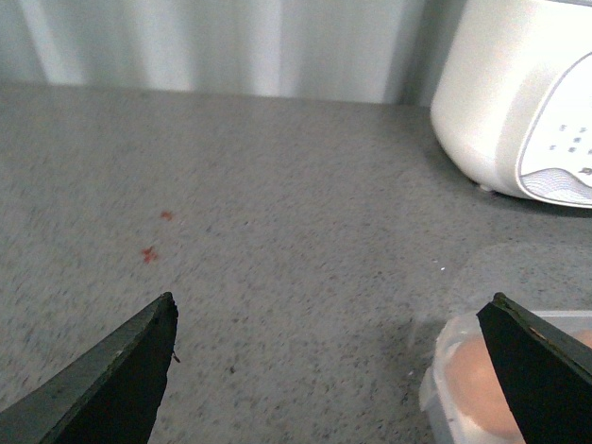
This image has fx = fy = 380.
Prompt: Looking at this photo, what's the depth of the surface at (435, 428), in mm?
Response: 180 mm

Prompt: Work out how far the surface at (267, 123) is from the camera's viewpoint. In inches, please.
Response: 19.2 in

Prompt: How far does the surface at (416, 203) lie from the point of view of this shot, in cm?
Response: 35.1 cm

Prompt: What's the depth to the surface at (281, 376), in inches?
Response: 7.9 in

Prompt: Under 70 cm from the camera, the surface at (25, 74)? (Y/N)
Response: Y

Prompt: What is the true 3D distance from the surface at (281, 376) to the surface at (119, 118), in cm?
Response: 40.5 cm

